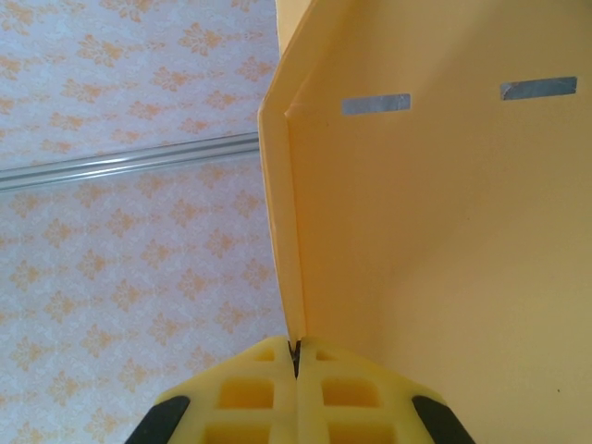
Distance (the surface at (89, 156), the surface at (169, 287)): 12 in
Distance (the surface at (154, 111), the surface at (90, 362)): 18 in
Distance (the surface at (119, 296), the surface at (36, 331)): 6 in
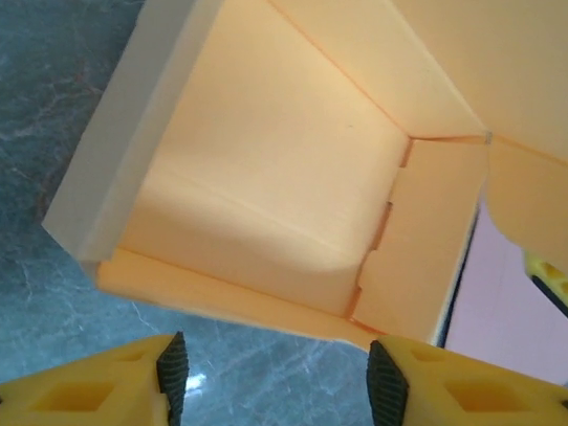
Distance (the surface at (247, 110), the surface at (9, 26)): 3 in
Distance (the surface at (401, 348), the surface at (420, 272)): 4 in
Distance (the surface at (43, 322), the surface at (418, 226)): 6 in
